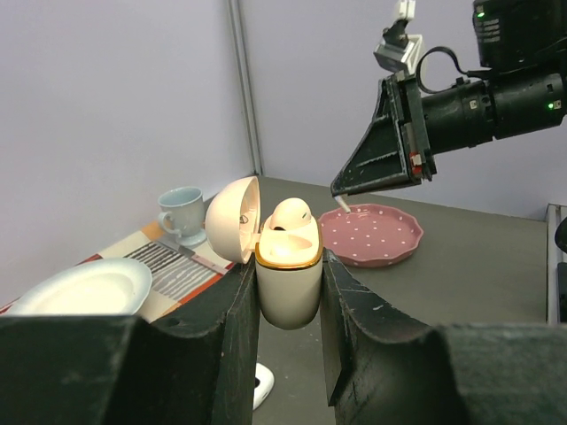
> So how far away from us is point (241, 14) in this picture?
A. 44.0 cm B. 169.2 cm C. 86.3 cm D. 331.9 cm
C
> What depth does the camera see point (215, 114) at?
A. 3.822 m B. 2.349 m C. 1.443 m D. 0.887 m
D
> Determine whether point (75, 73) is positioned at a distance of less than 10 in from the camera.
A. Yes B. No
B
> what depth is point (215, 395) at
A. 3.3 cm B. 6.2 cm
B
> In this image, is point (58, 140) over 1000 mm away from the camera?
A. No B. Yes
A
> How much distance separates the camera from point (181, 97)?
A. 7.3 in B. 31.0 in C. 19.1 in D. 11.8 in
B
